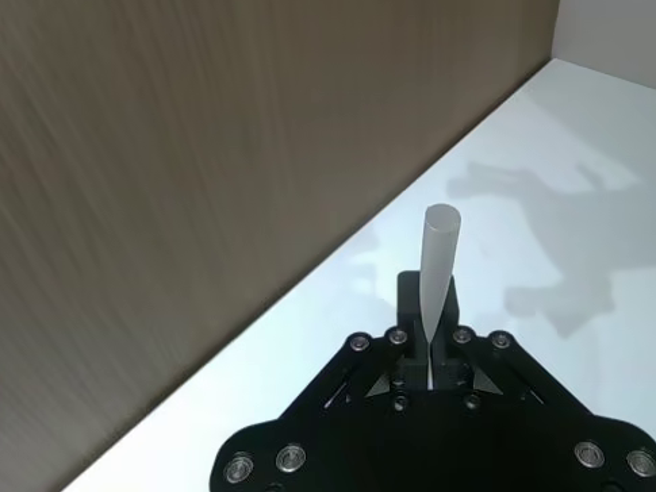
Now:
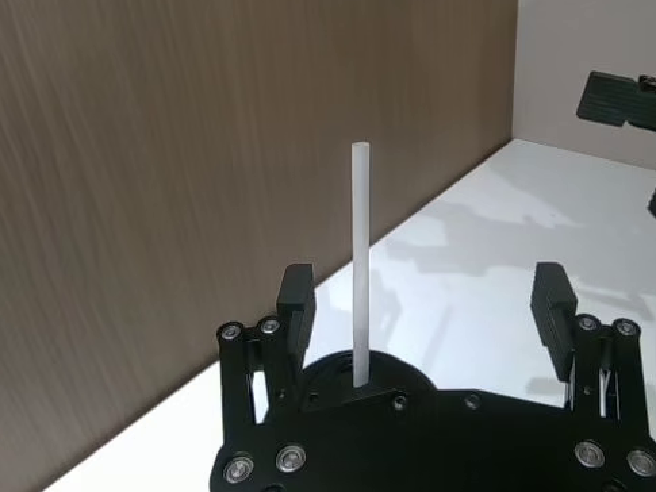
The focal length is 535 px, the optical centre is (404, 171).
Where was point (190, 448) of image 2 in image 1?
[216, 440]
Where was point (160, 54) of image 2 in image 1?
[150, 14]
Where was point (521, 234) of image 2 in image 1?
[564, 184]
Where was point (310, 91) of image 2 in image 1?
[337, 34]
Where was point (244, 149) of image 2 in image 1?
[260, 114]
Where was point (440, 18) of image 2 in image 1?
out of view
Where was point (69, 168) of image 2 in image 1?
[49, 170]
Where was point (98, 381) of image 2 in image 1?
[112, 378]
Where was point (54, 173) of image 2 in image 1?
[30, 179]
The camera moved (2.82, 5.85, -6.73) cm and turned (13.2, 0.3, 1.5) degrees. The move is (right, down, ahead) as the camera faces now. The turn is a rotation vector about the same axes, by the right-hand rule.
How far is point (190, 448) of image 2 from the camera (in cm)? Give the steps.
In image 1: (216, 440)
Lens distortion: small
Without the rotation = (216, 440) rotated by (-13.2, -0.3, -1.5) degrees = (191, 625)
Shift in y = 625 - 448 = 177 px
Pixels from centre = 625 - 171 = 454 px
Depth = (focal length * move down - pixels from centre * move ahead) / shift = (535 * 5.85 - 454 * (-6.73)) / 177 = (3129.75 - (-3055.42)) / 177 = 6185.17 / 177 = 34.9 cm
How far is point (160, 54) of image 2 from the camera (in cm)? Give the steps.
In image 1: (150, 14)
Lens distortion: small
Without the rotation = (150, 14) rotated by (-13.2, -0.3, -1.5) degrees = (154, 148)
Shift in y = 148 - 54 = 94 px
Pixels from centre = 148 - 171 = -23 px
Depth = (focal length * move down - pixels from centre * move ahead) / shift = (535 * 5.85 - (-23) * (-6.73)) / 94 = (3129.75 - 154.79) / 94 = 2974.96 / 94 = 31.6 cm
